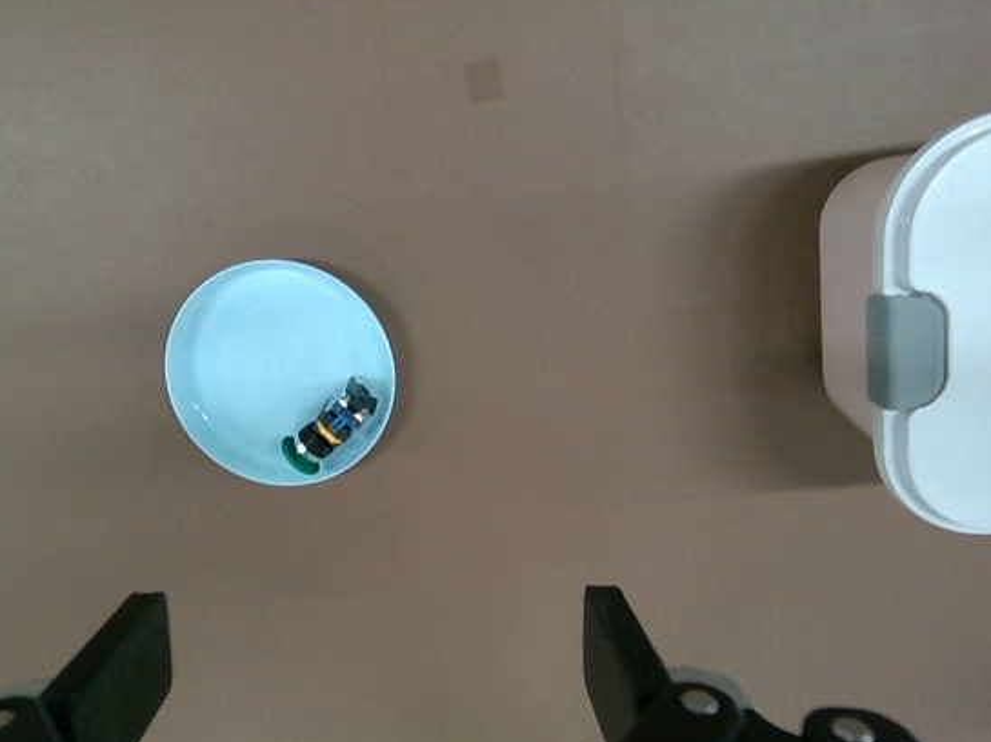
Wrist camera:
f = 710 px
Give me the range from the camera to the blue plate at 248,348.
The distance between the lens and the blue plate at 248,348 is 568 millimeters.

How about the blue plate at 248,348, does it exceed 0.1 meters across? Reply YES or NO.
YES.

